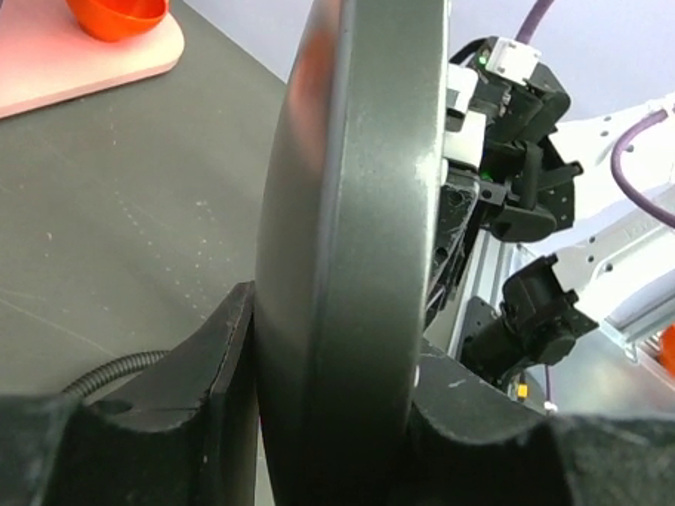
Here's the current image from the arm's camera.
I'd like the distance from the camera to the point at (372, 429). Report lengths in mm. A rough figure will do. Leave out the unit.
75
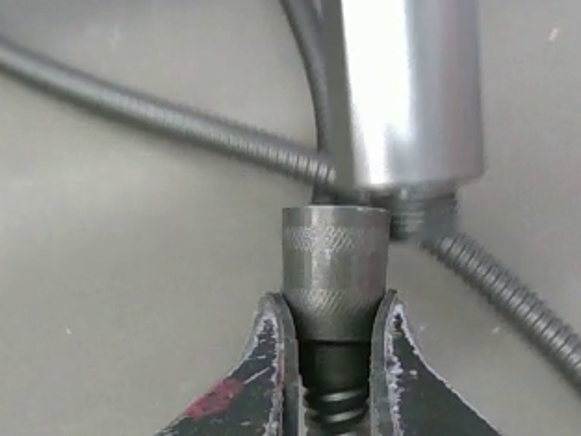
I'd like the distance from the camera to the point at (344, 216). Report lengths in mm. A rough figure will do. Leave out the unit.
134
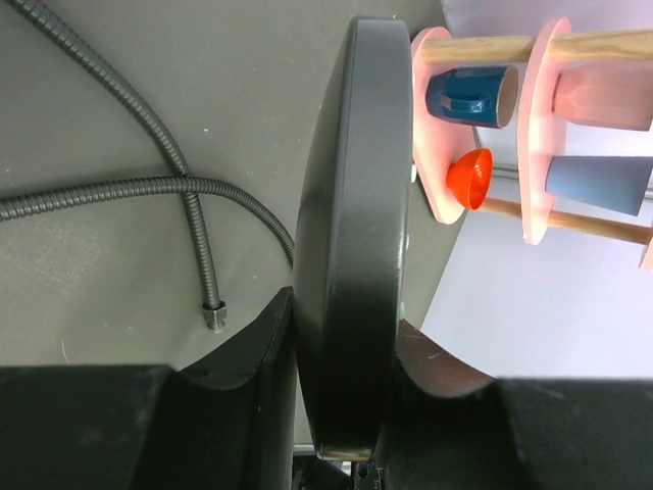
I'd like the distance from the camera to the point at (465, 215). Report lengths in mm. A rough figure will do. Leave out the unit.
998
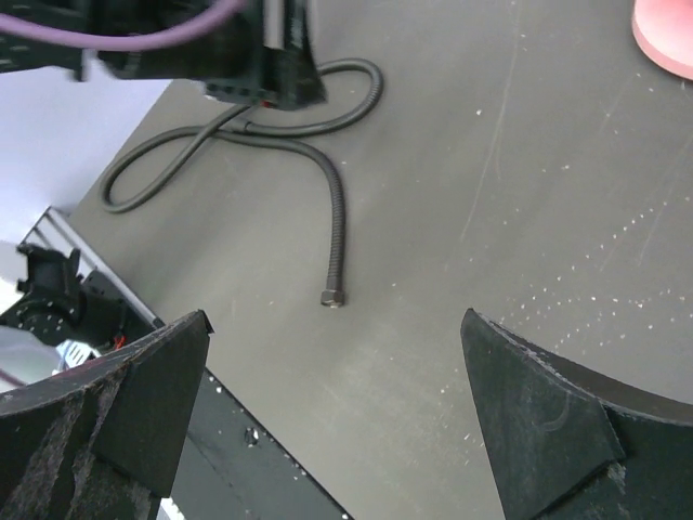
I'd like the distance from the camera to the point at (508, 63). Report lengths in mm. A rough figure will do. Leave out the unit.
466
